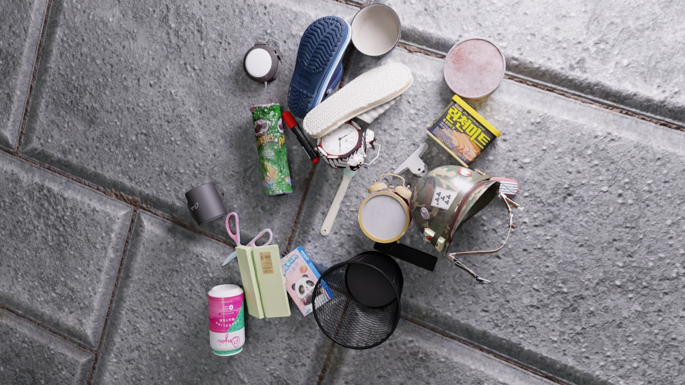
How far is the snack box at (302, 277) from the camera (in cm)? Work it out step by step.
Edge pixels: (280, 259), (312, 306)
Physical span across the view ~ 14.1 cm
Apparent span = sqrt((312 - 280)**2 + (306 - 259)**2) = 57 px
Focal length ~ 490 px
Depth = focal length * physical span / apparent span = 490 * 14.1 / 57 = 121.2 cm
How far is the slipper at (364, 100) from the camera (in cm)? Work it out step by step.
Edge pixels: (302, 127), (410, 69)
Physical span across the view ~ 27.8 cm
Apparent span = sqrt((410 - 302)**2 + (127 - 69)**2) = 123 px
Depth = focal length * physical span / apparent span = 490 * 27.8 / 123 = 110.7 cm
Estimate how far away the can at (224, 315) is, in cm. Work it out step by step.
Edge pixels: (225, 284), (227, 355)
Physical span across the view ~ 18.4 cm
Apparent span = sqrt((227 - 225)**2 + (355 - 284)**2) = 71 px
Depth = focal length * physical span / apparent span = 490 * 18.4 / 71 = 127.0 cm
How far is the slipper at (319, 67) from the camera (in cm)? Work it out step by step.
Edge pixels: (327, 16), (301, 118)
Physical span across the view ~ 24.7 cm
Apparent span = sqrt((327 - 301)**2 + (118 - 16)**2) = 105 px
Depth = focal length * physical span / apparent span = 490 * 24.7 / 105 = 115.3 cm
